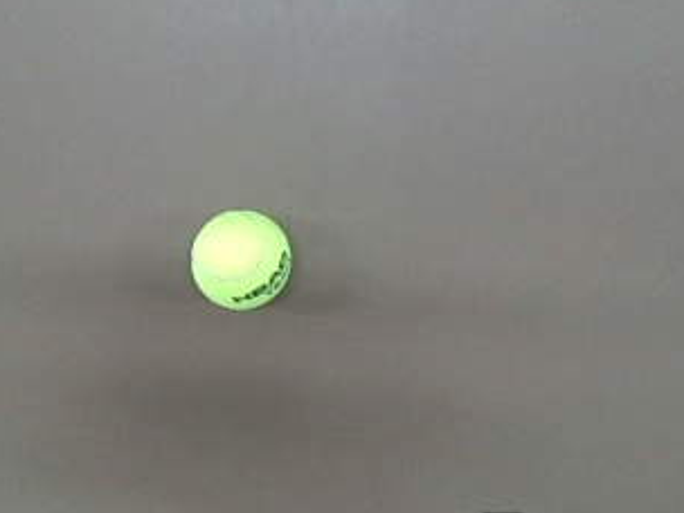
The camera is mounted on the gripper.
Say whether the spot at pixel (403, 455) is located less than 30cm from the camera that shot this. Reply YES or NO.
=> NO.
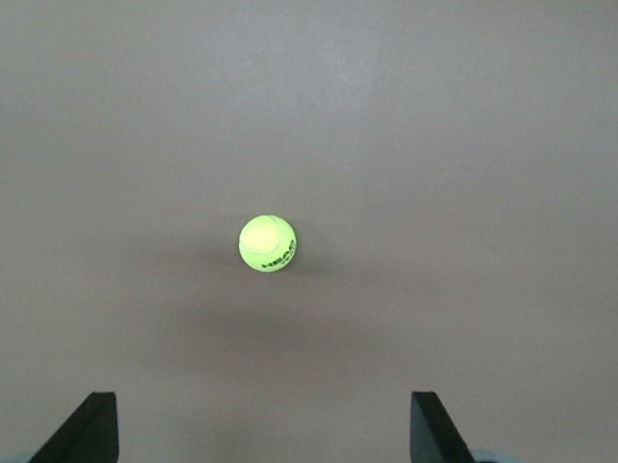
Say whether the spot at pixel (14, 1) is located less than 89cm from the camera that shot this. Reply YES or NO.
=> YES.
